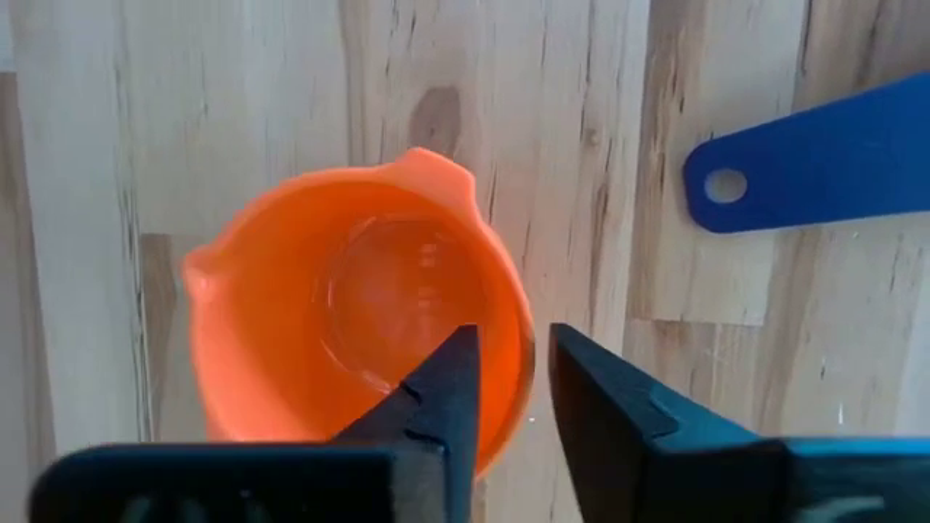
fingertip offset to the orange cup (metres; positive means right and up and forward) = [-0.05, 0.00, 0.04]
